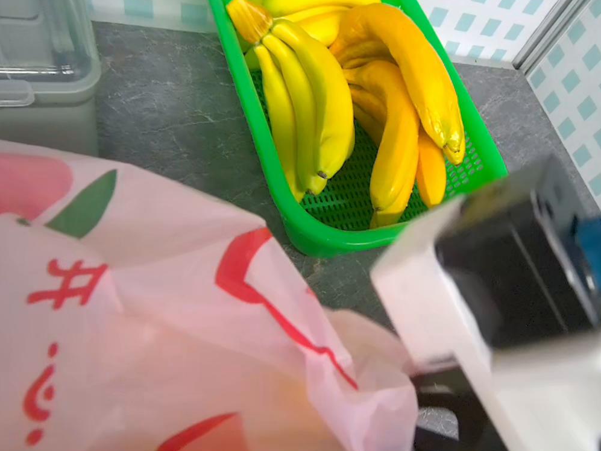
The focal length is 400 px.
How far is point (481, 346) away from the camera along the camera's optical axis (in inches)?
3.10

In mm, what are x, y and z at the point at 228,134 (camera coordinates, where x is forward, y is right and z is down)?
(470, -71, -89)

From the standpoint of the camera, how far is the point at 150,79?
47.7cm

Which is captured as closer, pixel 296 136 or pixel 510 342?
pixel 510 342

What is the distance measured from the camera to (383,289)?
9.1cm

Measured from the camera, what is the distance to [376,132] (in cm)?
48.3

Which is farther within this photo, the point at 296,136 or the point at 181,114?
the point at 181,114

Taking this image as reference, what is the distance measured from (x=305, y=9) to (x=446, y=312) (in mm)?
459

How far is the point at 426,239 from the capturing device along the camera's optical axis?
0.274 ft

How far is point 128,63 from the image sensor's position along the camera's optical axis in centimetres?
48.1

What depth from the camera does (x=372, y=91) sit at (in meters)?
0.46

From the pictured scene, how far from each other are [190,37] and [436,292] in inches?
20.36

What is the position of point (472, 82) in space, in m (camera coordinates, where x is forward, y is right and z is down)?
(0.662, 0.295, -0.227)

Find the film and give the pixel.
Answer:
(46, 348)

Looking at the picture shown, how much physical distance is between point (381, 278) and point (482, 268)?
0.078ft

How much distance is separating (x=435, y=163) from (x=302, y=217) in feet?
0.64

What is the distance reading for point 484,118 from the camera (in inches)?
24.61

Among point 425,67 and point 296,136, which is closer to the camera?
point 425,67
